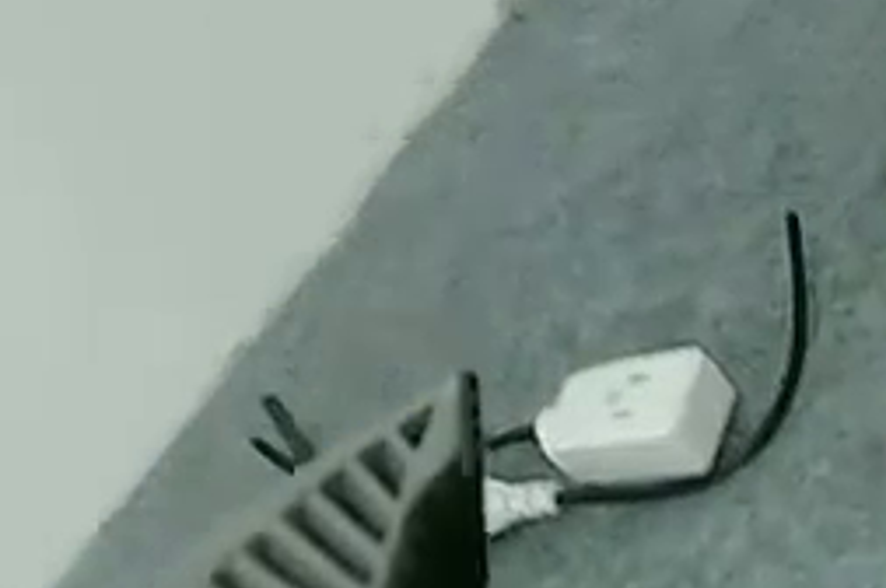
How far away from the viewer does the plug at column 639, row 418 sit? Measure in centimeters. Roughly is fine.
42 cm
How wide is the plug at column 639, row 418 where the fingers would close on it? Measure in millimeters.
33 mm
